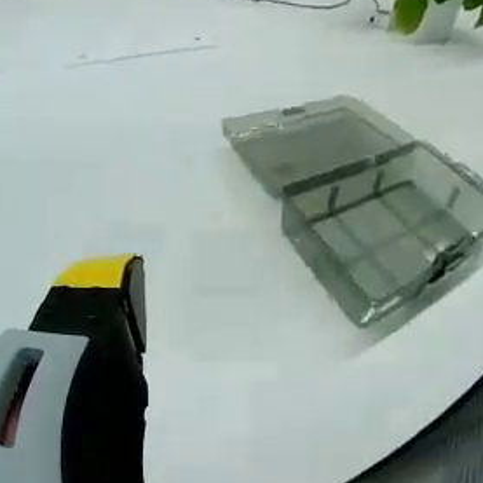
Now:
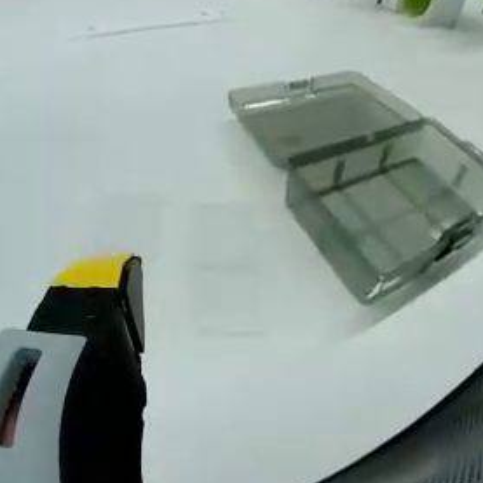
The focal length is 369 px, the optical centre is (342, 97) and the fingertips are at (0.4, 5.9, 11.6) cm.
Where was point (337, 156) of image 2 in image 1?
[331, 182]
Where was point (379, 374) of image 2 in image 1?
[375, 395]
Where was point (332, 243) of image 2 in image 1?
[326, 270]
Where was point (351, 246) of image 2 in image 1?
[343, 274]
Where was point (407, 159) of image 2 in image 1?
[400, 182]
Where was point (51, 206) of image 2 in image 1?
[49, 232]
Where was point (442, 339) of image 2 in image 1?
[436, 360]
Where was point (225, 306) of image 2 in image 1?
[223, 331]
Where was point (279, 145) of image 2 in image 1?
[274, 174]
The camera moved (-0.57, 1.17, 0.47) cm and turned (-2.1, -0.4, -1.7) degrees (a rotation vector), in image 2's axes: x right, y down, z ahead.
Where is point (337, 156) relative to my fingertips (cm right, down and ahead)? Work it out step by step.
Match in image 1: (331, 182)
Lens distortion: too large to triangulate
Depth by eye ≈ 29.5 cm
Right of the camera = (x - centre x) * depth / focal length = (337 - 342) * 29.5 / 369 = -0.4 cm
Down from the camera = (y - centre y) * depth / focal length = (156 - 97) * 29.5 / 369 = 4.7 cm
From the fingertips = (right, down, depth) - fingertips = (-0.4, 4.7, 29.5) - (0.4, 5.9, 11.6) = (-0.8, -1.2, 17.9) cm
Between the fingers? no
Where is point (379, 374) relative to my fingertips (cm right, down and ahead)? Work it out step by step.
Match in image 1: (375, 395)
Lens distortion: too large to triangulate
Depth by eye ≈ 17.5 cm
Right of the camera ≈ 2.2 cm
Down from the camera ≈ 16.6 cm
From the fingertips = (right, down, depth) - fingertips = (2.2, 16.6, 17.5) - (0.4, 5.9, 11.6) = (1.8, 10.7, 5.9) cm
Between the fingers? no
